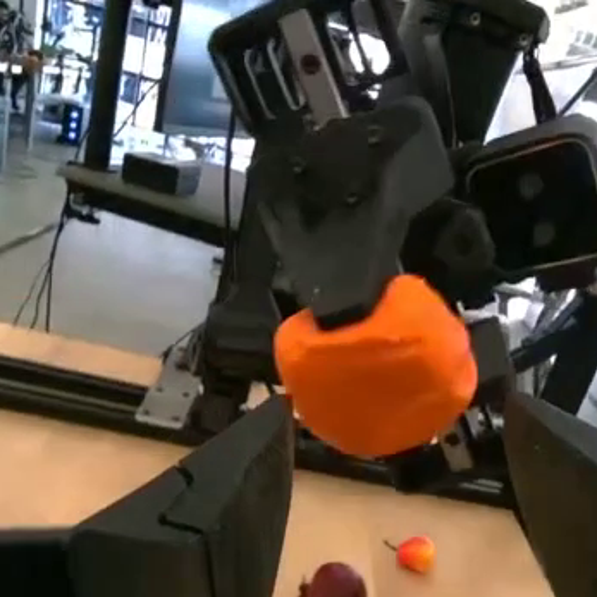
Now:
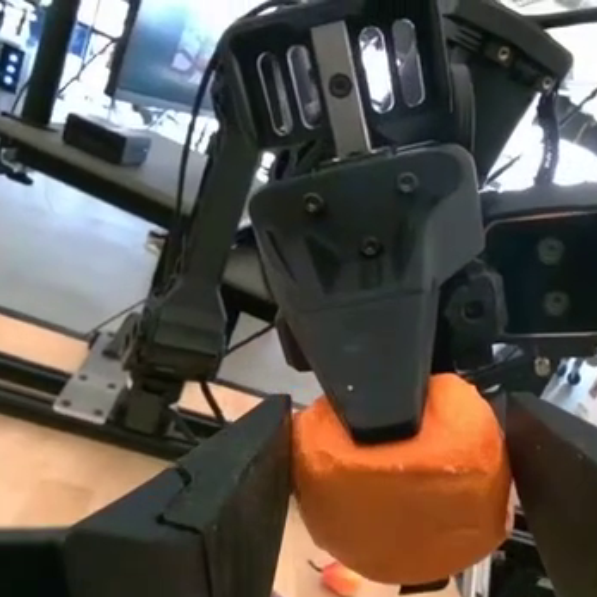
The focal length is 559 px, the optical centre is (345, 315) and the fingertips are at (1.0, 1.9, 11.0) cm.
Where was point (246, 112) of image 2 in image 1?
[241, 105]
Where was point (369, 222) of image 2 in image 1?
[346, 175]
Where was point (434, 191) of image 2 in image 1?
[398, 139]
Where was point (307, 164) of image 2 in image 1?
[297, 142]
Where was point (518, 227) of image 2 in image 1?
[500, 169]
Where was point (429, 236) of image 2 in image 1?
[390, 173]
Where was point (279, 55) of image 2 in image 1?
[261, 50]
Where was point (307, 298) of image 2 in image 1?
[292, 237]
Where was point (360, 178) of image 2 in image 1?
[334, 137]
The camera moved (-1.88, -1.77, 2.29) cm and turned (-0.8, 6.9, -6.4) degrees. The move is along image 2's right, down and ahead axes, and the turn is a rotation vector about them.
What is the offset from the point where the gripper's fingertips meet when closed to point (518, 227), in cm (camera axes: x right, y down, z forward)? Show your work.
Same point in image 1: (500, 169)
Lens distortion: small
With the camera's turn undone = (500, 169) rotated by (0.8, -6.9, 6.4) degrees = (445, 179)
Shift in x = 445 - 518 = -73 px
Pixels from centre = 445 - 345 = 100 px
Depth = (focal length * move right - pixels from centre * move ahead) / shift = (559 * (-1.88) - 100 * 2.29) / (-73) = (-1050.92 - 229) / (-73) = -1279.92 / (-73) = 17.5 cm
Right of the camera = (x - centre x) * depth / focal length = (518 - 345) * 17.5 / 559 = 5.4 cm
Down from the camera = (y - centre y) * depth / focal length = (227 - 315) * 17.5 / 559 = -2.8 cm
From the fingertips = (right, down, depth) - fingertips = (5.4, -2.8, 17.5) - (1.0, 1.9, 11.0) = (4.4, -4.7, 6.5) cm
Is that point where the fingertips would close? no
